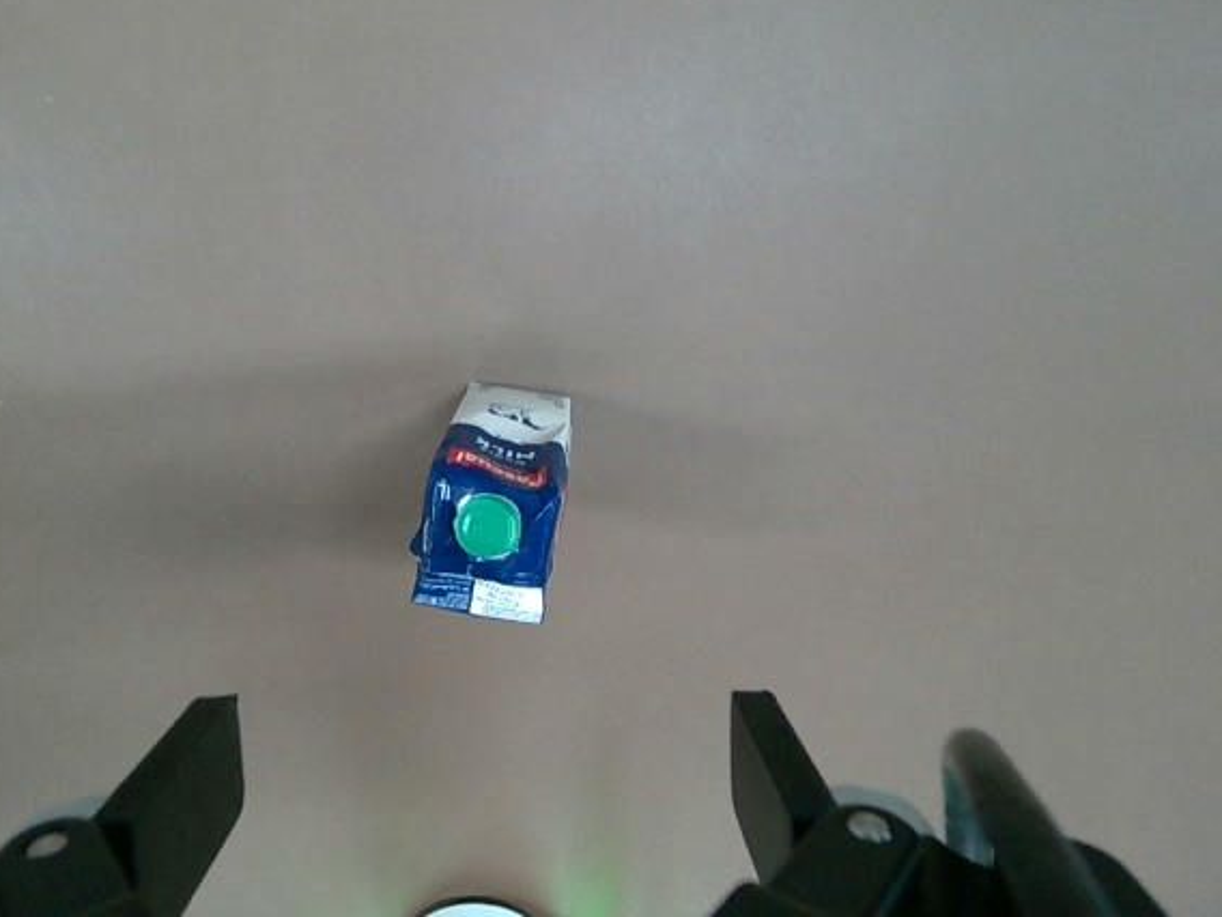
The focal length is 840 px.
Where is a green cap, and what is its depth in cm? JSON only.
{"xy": [489, 519], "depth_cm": 41.9}
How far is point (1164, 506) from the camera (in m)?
0.625
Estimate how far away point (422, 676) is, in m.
0.663
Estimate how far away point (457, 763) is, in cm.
67.8
